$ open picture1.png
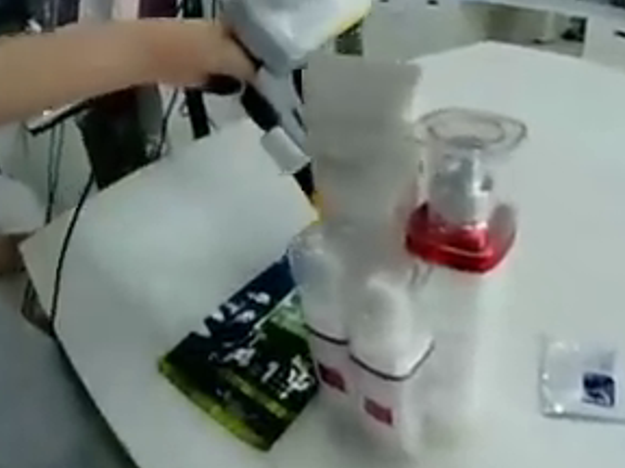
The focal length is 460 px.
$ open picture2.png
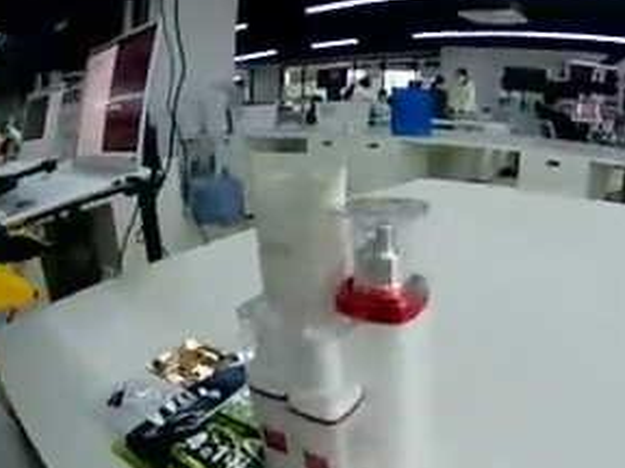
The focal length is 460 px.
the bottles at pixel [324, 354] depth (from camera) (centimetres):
18.4
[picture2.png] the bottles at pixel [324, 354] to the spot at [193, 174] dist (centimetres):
409.1
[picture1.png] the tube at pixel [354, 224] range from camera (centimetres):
18.7
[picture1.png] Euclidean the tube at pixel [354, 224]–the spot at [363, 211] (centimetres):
0.7
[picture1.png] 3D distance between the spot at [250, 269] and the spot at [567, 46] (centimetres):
411.5
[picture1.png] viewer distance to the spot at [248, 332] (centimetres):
30.8
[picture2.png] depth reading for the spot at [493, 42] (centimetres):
465.2
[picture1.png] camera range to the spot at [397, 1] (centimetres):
262.7
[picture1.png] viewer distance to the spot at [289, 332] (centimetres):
30.1
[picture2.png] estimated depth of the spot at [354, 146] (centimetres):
296.8
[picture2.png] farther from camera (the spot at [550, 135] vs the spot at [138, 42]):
spot at [550, 135]
